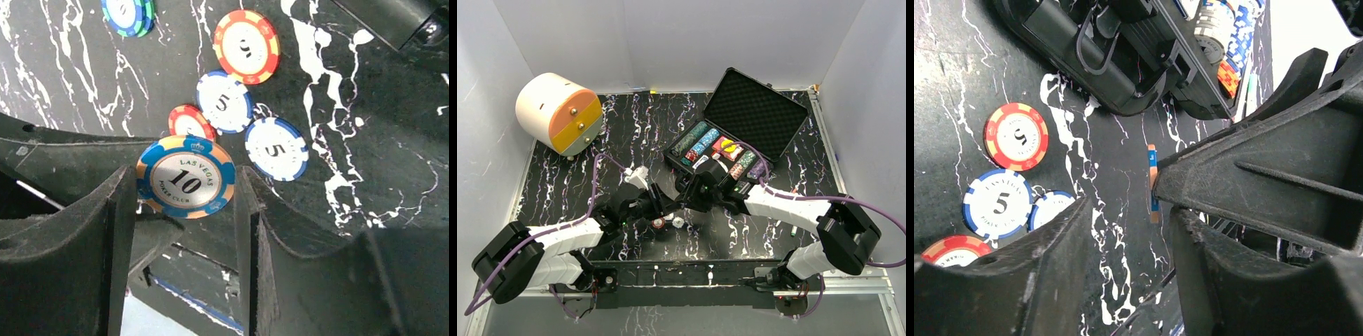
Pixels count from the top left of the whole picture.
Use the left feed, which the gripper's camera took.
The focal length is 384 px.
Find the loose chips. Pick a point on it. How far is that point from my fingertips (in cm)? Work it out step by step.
Where the fingertips would meet: at (186, 174), depth ~ 14.9 cm
Loose chips: at (224, 101), depth ~ 22.8 cm
Ahead = object depth - fingertip depth = 22.8 - 14.9 = 7.9 cm
Right of the fingertips ~ 1.9 cm
Down from the fingertips ~ -3.4 cm
Straight-line distance = sqrt(ahead**2 + right**2 + down**2) = sqrt(7.9**2 + 1.9**2 + (-3.4)**2) = 8.8 cm
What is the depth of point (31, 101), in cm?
41.6
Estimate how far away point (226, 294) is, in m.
0.337
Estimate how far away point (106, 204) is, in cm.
10.1
